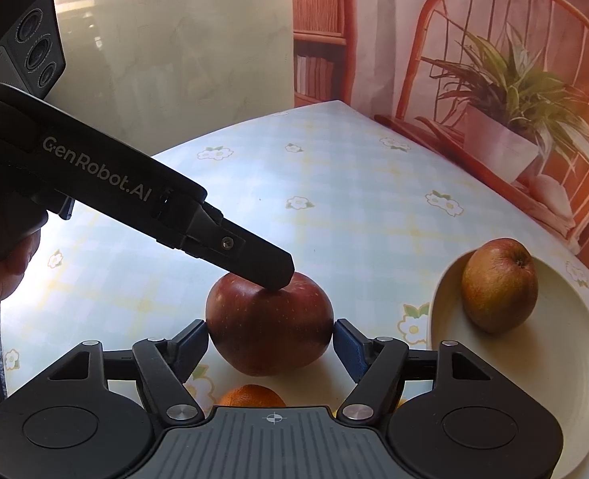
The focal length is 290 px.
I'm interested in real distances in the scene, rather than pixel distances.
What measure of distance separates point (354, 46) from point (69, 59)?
2.960ft

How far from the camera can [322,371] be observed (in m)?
0.17

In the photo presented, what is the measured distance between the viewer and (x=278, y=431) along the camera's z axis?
5.0cm

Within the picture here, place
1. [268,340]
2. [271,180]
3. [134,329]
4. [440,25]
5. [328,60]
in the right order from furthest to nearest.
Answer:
[328,60] → [440,25] → [271,180] → [134,329] → [268,340]

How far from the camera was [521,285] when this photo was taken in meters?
0.15

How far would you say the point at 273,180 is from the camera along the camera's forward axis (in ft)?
1.04

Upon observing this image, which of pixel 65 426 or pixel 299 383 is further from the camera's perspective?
pixel 299 383

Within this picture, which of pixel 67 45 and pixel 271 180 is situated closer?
pixel 271 180

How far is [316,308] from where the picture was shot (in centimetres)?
12.4

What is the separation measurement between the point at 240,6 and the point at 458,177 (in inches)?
30.64

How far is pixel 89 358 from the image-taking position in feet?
0.21

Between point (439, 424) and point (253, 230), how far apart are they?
8.91 inches

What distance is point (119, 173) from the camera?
6.4 cm

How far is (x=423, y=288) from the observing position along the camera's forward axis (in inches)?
8.60

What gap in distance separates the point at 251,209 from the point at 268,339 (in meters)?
0.18

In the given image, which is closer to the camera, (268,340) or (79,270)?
(268,340)

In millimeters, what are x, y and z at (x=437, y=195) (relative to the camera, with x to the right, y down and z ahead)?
(163, -51, 311)

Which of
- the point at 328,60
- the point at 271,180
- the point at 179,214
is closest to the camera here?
the point at 179,214

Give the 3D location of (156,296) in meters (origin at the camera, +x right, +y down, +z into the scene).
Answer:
(-0.104, 0.043, 0.207)

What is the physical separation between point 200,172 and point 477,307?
12.07 inches

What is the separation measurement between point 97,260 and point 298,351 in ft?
0.70

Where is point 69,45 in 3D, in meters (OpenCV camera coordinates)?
(-0.718, -0.663, 0.613)

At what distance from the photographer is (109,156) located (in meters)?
0.06
